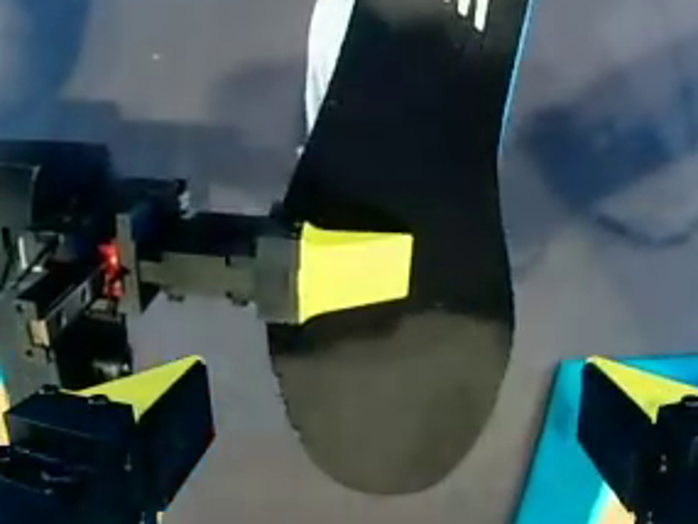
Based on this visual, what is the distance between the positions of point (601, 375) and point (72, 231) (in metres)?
0.141

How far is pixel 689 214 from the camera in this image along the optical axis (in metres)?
0.408

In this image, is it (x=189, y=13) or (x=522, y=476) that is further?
(x=522, y=476)

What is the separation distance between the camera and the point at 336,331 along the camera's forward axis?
0.595 feet

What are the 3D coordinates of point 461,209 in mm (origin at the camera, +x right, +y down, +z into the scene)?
(37, -17, 166)

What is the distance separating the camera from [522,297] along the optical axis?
1.425 ft

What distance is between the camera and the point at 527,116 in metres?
0.391

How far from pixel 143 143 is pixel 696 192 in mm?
502

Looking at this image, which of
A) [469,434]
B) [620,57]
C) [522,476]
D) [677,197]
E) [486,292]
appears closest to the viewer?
[486,292]

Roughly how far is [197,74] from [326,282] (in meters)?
0.308

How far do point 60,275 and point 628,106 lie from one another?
430 mm

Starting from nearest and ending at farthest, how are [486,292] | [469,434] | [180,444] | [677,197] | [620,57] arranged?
[180,444] < [486,292] < [469,434] < [620,57] < [677,197]

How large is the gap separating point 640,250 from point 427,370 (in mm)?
334

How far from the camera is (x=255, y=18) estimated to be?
379 millimetres

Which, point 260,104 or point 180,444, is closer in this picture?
point 180,444

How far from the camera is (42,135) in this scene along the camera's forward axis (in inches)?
16.24

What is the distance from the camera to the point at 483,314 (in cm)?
17.8

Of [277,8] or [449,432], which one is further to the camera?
[277,8]

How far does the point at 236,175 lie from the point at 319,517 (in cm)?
36.6

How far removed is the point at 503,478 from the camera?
491mm

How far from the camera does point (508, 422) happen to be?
471 millimetres

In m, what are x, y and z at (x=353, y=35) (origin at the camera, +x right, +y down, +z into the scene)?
(0.001, -0.071, 0.153)

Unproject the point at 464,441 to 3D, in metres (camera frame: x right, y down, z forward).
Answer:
(0.044, 0.074, 0.196)
